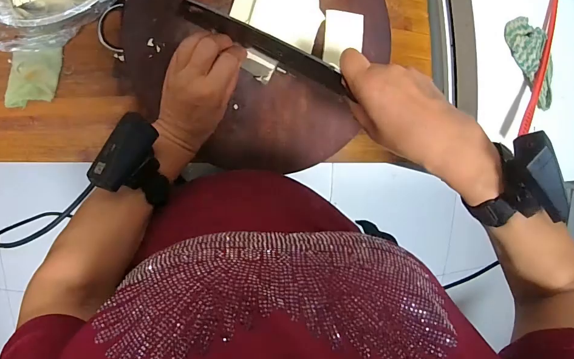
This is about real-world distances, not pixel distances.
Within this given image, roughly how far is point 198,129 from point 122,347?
0.776ft

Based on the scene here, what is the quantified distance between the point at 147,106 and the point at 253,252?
0.841 feet

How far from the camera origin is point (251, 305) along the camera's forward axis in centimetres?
18.1

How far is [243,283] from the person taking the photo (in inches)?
7.54

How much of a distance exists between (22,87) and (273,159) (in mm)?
323

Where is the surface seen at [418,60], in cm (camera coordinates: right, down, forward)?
(20.6, -17.3, 52.2)

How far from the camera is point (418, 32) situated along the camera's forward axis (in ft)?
1.68

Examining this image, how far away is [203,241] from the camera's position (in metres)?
0.22

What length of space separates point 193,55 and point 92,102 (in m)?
0.18

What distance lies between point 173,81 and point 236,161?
126 mm

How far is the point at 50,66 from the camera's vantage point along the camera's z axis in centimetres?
36.7

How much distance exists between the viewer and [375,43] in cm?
45.4

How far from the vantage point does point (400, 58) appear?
51.5cm

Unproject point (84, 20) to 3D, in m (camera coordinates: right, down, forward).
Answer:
(-0.223, -0.184, 0.352)

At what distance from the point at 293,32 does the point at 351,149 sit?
16.0cm

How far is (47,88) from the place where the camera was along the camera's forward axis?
378 millimetres

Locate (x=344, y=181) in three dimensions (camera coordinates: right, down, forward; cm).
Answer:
(20.5, 0.8, 131.3)

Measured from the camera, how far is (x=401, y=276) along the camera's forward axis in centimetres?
21.6

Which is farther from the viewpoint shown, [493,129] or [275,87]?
[493,129]
